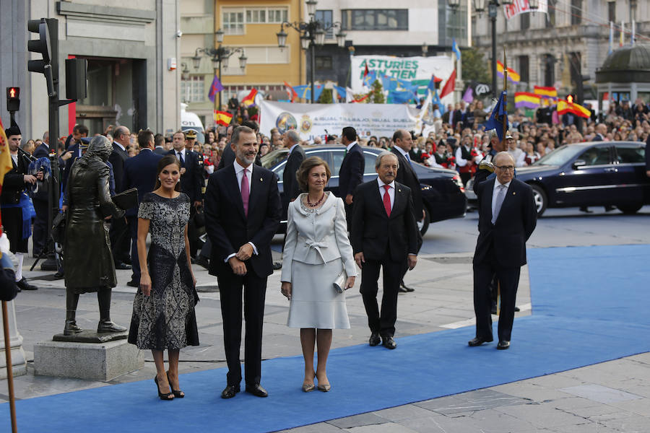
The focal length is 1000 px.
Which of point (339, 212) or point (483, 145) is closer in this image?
point (339, 212)

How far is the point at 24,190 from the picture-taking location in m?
11.8

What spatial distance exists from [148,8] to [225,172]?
17.9m

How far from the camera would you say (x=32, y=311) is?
10.6 metres

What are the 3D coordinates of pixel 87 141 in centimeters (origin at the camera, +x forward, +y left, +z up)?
(1199, 286, 91)

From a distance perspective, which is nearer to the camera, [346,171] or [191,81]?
[346,171]

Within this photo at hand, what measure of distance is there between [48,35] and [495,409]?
7.33 meters

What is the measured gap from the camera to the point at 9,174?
11.3 metres

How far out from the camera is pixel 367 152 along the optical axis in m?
16.2

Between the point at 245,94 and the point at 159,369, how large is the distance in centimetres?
4335

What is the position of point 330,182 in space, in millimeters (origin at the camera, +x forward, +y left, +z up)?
(15852, -86, 535)

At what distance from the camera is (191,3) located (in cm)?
6669

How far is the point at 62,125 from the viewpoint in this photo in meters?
22.8

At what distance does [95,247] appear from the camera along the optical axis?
8078 mm

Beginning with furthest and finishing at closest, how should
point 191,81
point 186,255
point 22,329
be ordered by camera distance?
1. point 191,81
2. point 22,329
3. point 186,255

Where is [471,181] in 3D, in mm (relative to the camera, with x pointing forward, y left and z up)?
(20359, -2991, 716)

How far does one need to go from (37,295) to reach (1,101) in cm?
1210

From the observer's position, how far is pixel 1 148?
577cm

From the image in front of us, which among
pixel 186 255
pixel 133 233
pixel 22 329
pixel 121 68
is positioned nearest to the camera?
pixel 186 255

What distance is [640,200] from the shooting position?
810 inches

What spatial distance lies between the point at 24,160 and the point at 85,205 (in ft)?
14.1

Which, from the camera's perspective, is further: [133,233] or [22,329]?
[133,233]

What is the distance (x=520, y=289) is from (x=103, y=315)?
6122 mm
